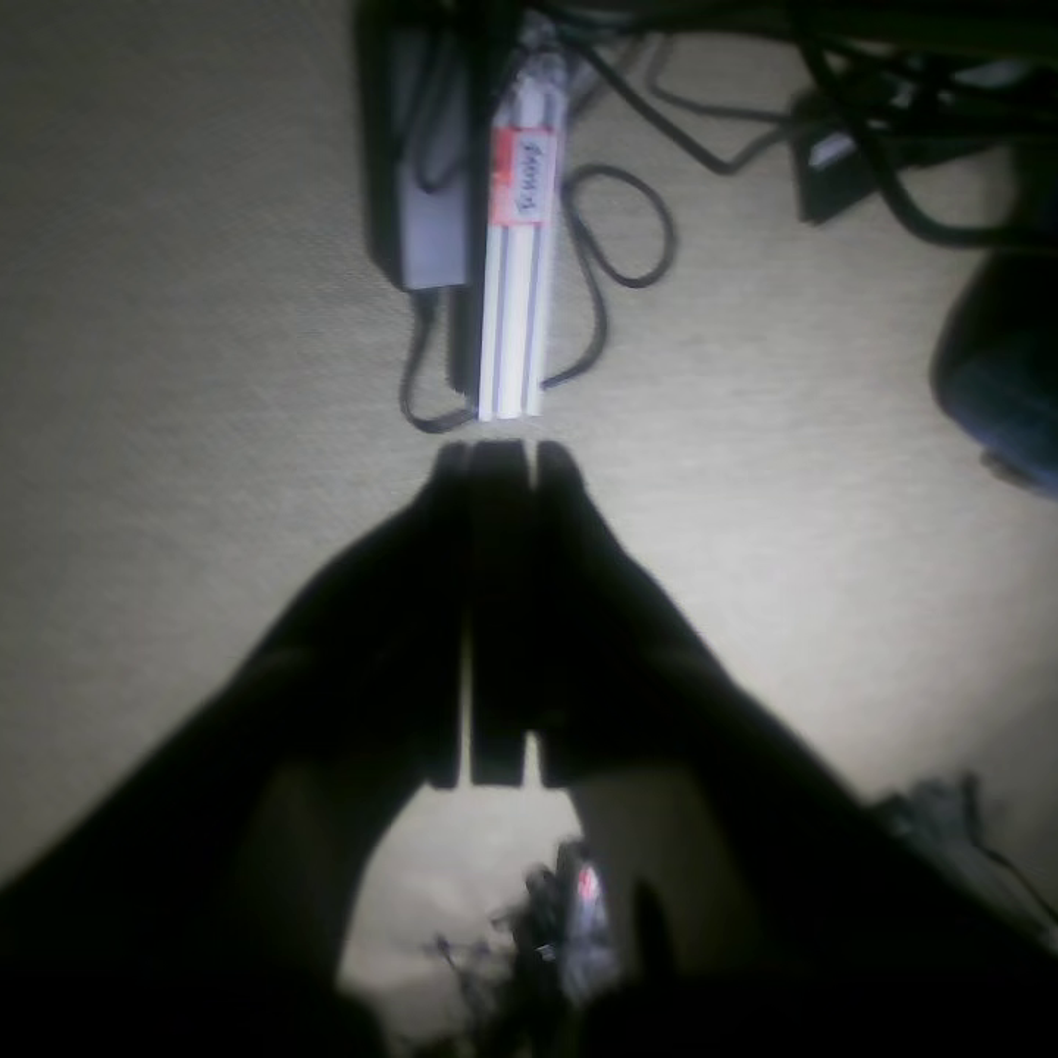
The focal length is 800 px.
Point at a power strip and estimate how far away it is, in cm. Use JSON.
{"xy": [513, 281], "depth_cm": 69.8}
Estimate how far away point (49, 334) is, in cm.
65.2
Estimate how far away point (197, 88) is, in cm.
59.6
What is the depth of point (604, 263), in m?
0.784
